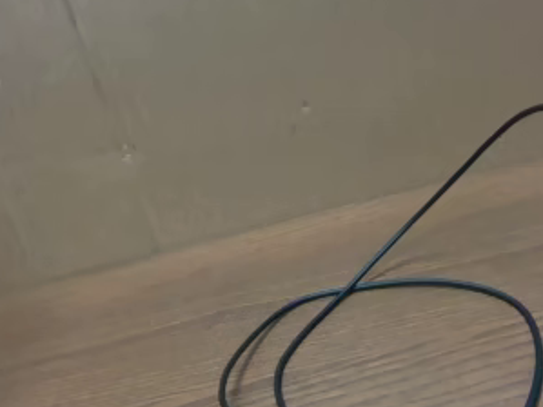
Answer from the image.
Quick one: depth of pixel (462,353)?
~373 mm

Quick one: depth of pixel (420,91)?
~594 mm

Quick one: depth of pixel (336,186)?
~629 mm

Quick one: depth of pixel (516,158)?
~616 mm

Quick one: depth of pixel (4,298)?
~656 mm

